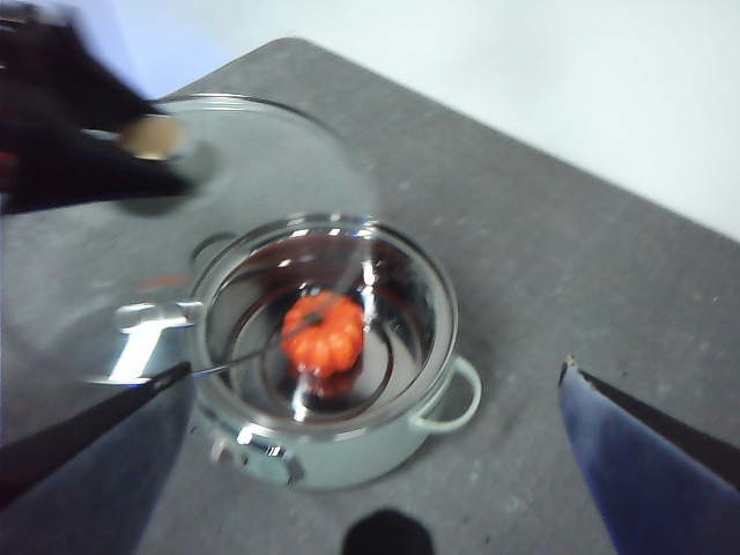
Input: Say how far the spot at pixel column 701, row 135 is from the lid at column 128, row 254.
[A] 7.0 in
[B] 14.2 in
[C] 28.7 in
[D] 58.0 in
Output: C
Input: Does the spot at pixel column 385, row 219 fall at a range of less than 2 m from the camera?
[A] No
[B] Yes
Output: B
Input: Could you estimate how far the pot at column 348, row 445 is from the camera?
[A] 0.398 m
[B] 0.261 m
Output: A
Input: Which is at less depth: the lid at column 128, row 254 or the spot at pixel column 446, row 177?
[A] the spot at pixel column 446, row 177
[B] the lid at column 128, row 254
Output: B
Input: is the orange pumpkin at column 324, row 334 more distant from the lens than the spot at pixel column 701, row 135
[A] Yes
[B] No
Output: B
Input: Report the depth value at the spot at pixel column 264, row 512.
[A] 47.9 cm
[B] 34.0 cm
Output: A
